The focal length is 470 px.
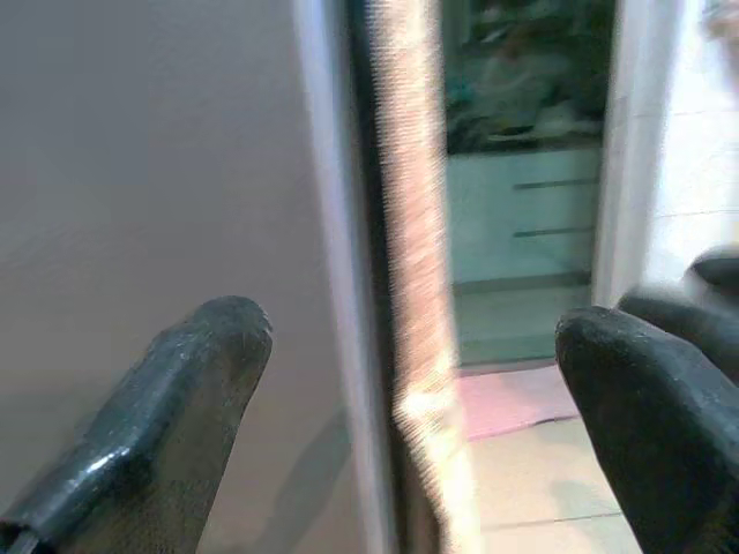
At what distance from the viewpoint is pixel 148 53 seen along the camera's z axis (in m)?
0.142

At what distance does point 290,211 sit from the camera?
167 millimetres

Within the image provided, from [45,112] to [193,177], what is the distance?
0.048 metres

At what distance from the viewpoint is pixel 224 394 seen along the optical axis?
77 mm

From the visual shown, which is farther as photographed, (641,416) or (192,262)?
(192,262)

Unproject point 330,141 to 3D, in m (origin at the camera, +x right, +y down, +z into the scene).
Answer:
(-0.014, -0.047, 0.157)

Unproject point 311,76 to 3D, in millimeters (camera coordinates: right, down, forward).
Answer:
(-20, -65, 148)

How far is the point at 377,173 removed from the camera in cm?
16.5

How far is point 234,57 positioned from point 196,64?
0.039ft

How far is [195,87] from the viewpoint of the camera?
14.7 centimetres

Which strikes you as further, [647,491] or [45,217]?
[45,217]

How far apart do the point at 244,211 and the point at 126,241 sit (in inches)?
1.73

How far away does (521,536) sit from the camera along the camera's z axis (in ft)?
3.102

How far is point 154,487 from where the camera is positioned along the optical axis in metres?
0.059

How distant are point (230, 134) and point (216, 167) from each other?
0.012 meters

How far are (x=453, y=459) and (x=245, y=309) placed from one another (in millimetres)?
168

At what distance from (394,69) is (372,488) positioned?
0.191 meters

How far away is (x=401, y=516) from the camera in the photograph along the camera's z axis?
0.248 meters

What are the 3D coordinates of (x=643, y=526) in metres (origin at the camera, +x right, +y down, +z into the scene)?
(0.041, 0.037, 0.071)

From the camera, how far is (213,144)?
0.508ft

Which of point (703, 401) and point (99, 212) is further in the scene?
point (99, 212)
